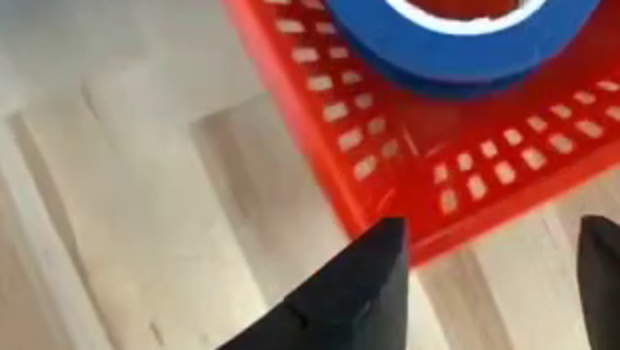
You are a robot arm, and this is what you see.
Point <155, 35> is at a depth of 19.3 centimeters.
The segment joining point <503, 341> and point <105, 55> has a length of 14.1 centimeters.
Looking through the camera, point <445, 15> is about 17.4 centimeters away.
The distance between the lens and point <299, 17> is 14.6 centimeters.
